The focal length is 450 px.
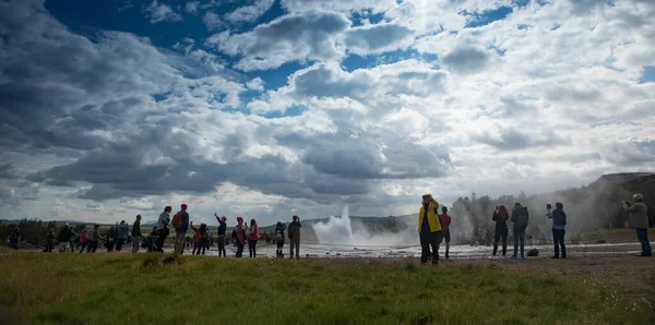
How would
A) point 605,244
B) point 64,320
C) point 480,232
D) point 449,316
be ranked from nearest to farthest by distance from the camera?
point 449,316
point 64,320
point 605,244
point 480,232

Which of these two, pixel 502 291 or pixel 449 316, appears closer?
pixel 449 316

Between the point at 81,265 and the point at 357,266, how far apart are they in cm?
989

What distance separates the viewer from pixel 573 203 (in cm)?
7912

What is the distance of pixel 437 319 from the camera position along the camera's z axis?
21.9ft

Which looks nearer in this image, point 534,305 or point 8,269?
point 534,305

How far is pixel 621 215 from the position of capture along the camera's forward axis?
2613 inches

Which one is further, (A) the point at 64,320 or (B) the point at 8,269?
(B) the point at 8,269

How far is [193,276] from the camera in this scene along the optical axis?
12180 mm

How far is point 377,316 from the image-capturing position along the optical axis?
720cm

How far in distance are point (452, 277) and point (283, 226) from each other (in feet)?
44.7

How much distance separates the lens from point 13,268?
1438cm

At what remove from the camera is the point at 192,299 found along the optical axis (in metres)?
8.95

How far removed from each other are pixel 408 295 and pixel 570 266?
22.7 ft

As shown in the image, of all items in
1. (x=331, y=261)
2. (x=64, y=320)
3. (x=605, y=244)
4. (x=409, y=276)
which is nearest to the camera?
(x=64, y=320)

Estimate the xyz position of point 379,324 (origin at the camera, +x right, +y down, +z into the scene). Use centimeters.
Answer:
(77, 241, 664)

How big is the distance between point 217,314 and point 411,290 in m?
3.98

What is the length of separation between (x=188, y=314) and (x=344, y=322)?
2.71 meters

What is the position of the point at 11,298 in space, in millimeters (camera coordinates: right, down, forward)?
(-6829, 2937, 9641)

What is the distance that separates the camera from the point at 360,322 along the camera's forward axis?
22.4ft

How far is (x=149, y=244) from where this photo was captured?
2648cm

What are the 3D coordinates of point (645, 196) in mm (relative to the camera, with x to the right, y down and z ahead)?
(46809, 5058, 65625)

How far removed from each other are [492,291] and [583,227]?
69168 millimetres
